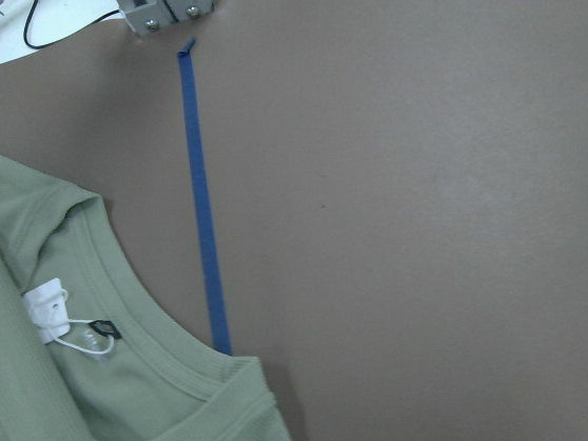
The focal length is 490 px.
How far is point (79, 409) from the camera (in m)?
0.27
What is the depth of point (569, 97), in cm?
29.0
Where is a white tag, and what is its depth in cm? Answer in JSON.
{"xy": [45, 300], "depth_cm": 30.1}
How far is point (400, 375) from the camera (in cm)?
24.6
